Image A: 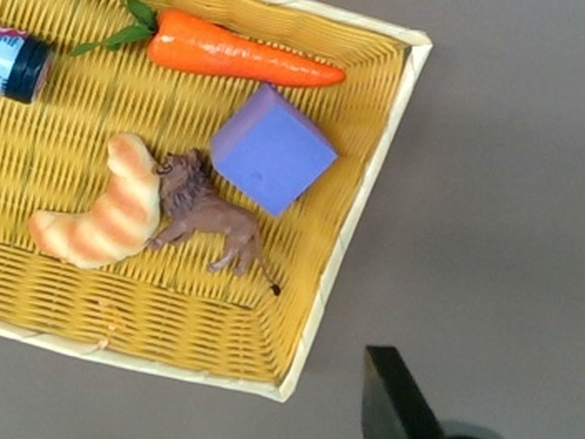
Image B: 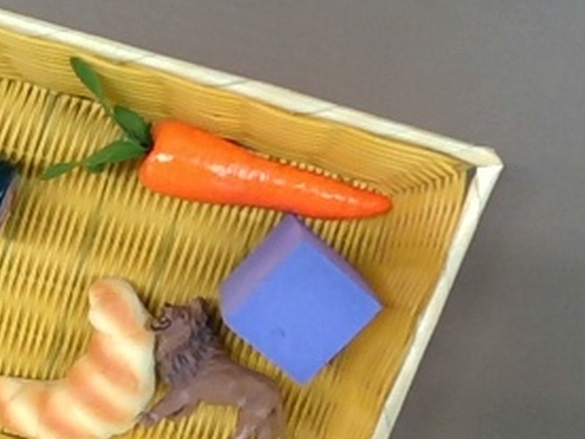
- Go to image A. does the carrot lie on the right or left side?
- left
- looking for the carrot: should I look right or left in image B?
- left
